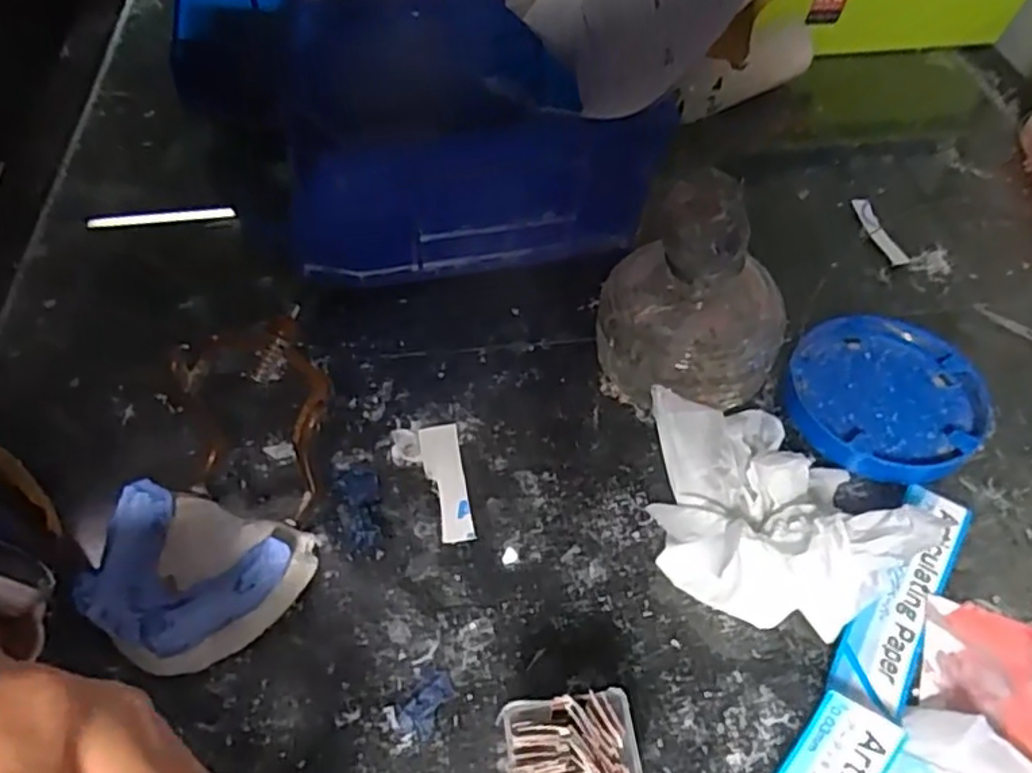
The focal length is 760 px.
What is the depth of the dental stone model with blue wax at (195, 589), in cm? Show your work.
Endpoints: (121, 490), (306, 588)
True span ≈ 7.4 cm
Apparent span = √((306 - 121)² + (588 - 490)²) = 209 px
Distance = focal length × true span / apparent span = 760 × 7.4 / 209 = 26.9 cm
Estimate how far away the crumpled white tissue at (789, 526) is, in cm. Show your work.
Endpoints: (653, 387), (918, 553)
True span ≈ 11.7 cm
Apparent span = √((918 - 653)² + (553 - 387)²) = 313 px
Distance = focal length × true span / apparent span = 760 × 11.7 / 313 = 28.4 cm
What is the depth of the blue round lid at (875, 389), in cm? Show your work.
Endpoints: (781, 399), (990, 399)
True span ≈ 9.0 cm
Apparent span = 990 - 781 = 209 px
Distance = focal length × true span / apparent span = 760 × 9.0 / 209 = 32.7 cm
